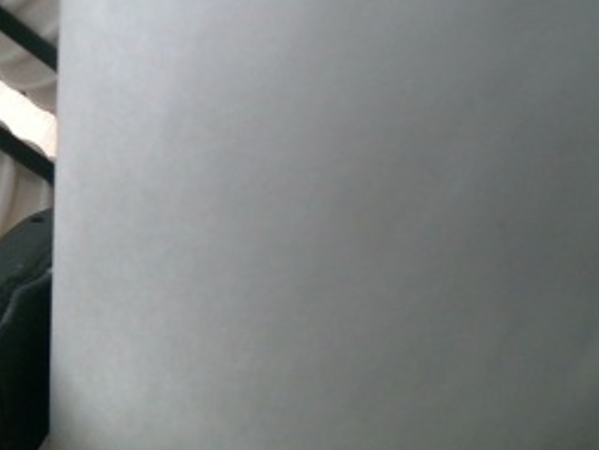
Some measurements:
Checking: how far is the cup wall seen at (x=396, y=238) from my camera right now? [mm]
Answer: Roughly 45 millimetres from the viewpoint.
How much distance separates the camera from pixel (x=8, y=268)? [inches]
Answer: Roughly 2.8 inches from the viewpoint.
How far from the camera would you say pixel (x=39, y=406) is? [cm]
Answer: Roughly 7.3 centimetres.
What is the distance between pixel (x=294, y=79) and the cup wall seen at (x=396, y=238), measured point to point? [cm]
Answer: I'd say 1.6 centimetres.
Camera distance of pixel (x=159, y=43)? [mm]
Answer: Roughly 44 millimetres.
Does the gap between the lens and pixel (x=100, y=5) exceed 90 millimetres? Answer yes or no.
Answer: No.
